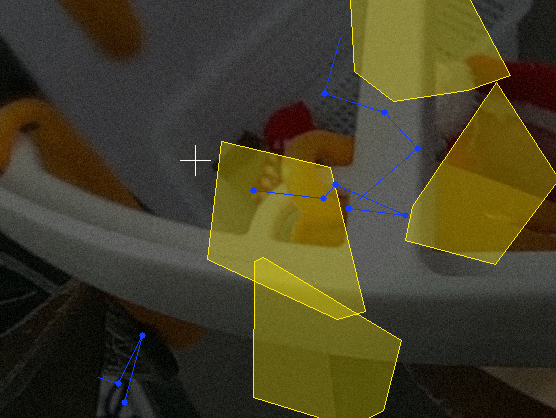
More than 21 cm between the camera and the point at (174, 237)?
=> nope
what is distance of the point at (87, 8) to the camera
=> approx. 20.7 cm
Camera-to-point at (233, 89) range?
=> approx. 80.8 cm
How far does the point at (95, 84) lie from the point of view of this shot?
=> approx. 75.4 cm
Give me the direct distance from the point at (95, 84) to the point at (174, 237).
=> approx. 69.1 cm
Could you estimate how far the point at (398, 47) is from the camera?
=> approx. 10.9 cm
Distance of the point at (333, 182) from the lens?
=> approx. 10.0 cm
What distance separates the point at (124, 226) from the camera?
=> approx. 10.3 cm
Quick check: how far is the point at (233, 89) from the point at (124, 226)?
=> approx. 71.9 cm
